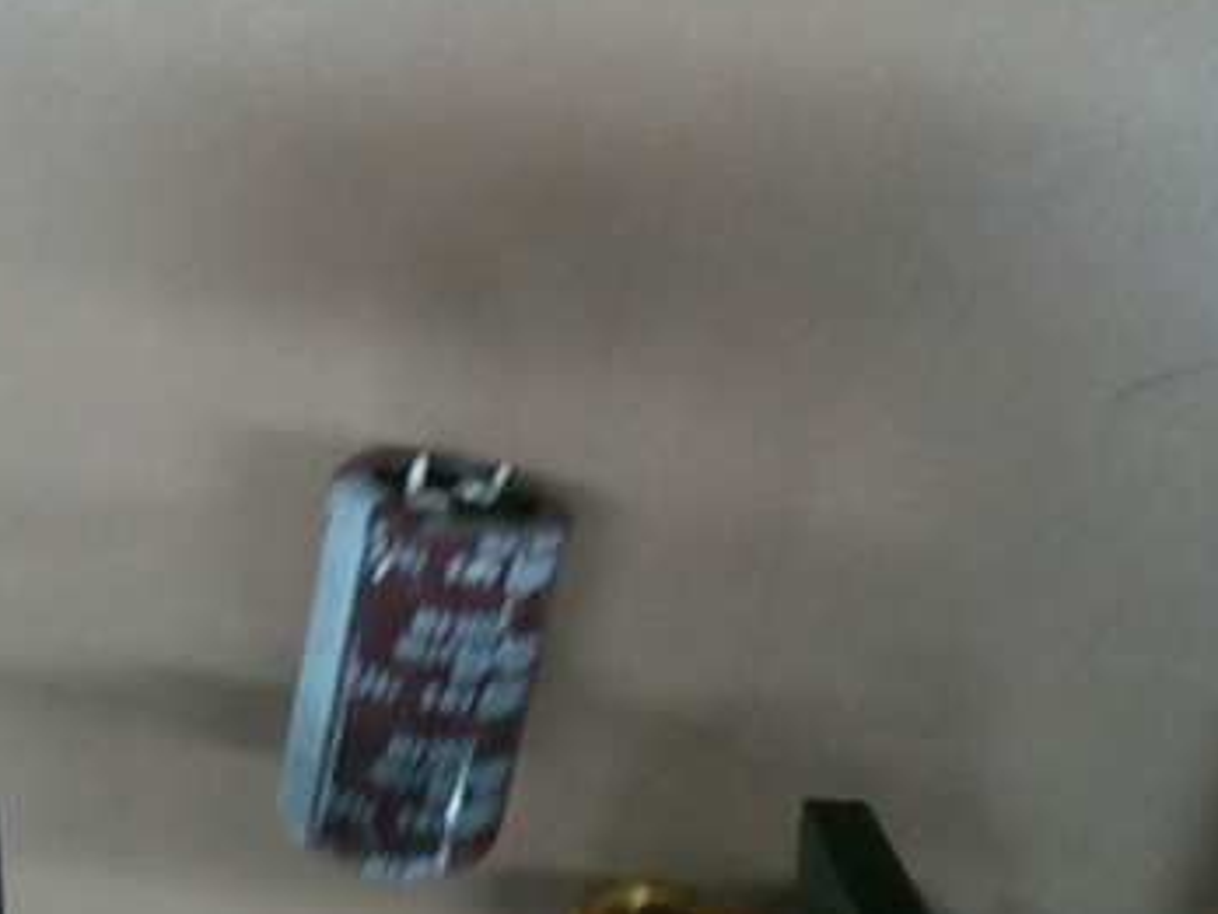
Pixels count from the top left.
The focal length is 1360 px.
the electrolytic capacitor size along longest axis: 5.2 centimeters
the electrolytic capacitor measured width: 2.8 centimeters
